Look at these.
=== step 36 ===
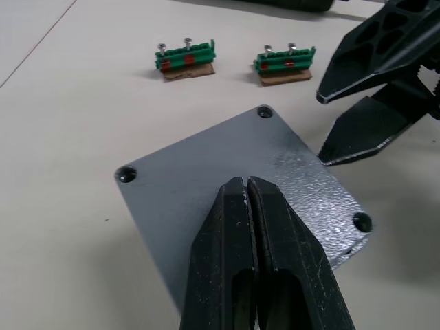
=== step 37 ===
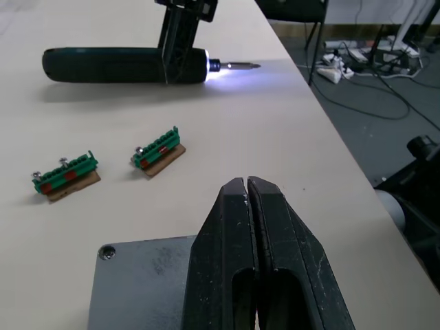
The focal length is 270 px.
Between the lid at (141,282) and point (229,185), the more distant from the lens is the lid at (141,282).
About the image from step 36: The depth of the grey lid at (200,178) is 4.3 inches.
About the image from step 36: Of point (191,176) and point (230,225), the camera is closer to point (230,225).
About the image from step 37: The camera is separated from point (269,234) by 2.6 inches.
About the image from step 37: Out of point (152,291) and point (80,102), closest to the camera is point (152,291).
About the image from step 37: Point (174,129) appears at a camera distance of 9.9 inches.
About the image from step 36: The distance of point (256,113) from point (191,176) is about 1.7 inches.
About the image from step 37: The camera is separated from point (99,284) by 4.7 inches.
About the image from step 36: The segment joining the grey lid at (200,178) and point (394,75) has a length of 3.2 inches.
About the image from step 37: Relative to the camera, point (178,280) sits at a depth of 4.8 inches.
